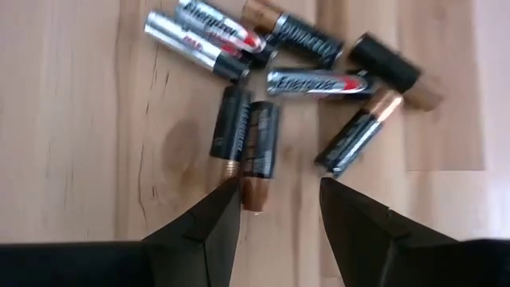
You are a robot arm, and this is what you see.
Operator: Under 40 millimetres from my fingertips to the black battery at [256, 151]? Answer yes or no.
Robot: yes
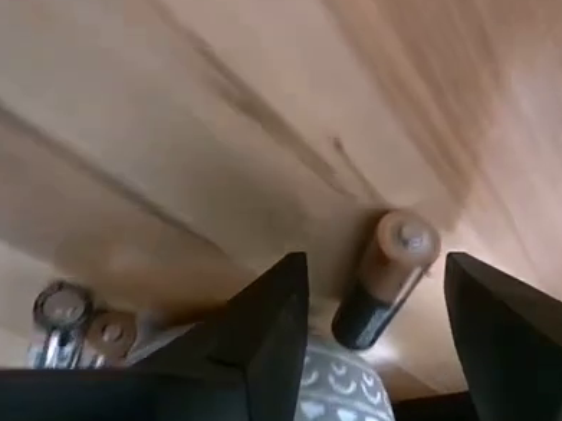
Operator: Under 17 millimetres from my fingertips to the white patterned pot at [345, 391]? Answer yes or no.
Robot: no
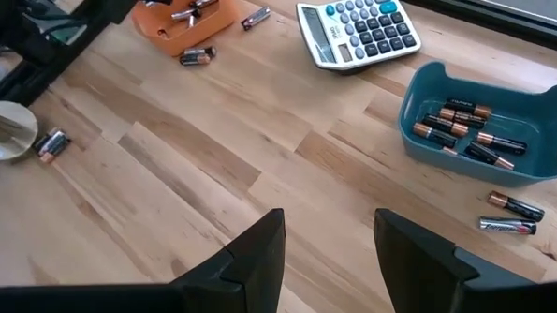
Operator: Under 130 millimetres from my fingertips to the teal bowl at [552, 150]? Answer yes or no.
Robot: no
